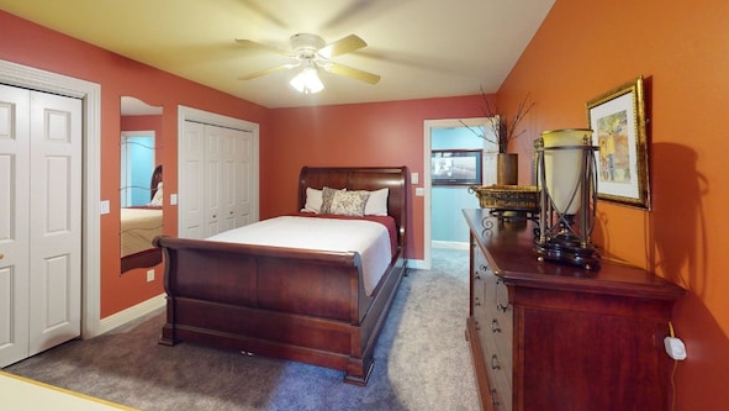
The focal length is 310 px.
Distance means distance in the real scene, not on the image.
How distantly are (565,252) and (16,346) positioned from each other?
343 centimetres

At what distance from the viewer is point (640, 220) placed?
1.11 metres

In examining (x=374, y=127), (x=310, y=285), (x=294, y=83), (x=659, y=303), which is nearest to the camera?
(x=659, y=303)

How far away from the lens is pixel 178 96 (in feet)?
11.4

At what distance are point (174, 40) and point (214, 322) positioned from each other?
2.25 meters

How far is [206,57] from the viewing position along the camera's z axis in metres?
2.93

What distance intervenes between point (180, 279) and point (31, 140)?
1.43 m

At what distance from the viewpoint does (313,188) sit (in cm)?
471

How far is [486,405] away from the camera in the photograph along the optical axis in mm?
1625

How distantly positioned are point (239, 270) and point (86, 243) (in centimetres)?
143

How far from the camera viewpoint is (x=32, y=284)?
2320mm

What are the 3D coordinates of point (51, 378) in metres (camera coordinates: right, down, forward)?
(-2.06, 1.14, 2.10)

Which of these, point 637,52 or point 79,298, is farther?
point 79,298

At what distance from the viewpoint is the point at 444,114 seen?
170 inches

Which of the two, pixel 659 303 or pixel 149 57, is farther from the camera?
pixel 149 57

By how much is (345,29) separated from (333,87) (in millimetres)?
1516

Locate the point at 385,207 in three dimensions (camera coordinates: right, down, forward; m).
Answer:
(0.28, 0.03, 4.22)

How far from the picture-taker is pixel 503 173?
2.33 metres

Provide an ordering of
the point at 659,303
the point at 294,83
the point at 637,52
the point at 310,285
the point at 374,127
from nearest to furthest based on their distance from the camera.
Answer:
the point at 659,303
the point at 637,52
the point at 310,285
the point at 294,83
the point at 374,127

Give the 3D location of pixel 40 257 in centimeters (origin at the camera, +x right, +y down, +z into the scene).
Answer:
(-239, 38, 235)

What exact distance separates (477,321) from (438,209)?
3865mm

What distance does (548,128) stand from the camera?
2039 mm
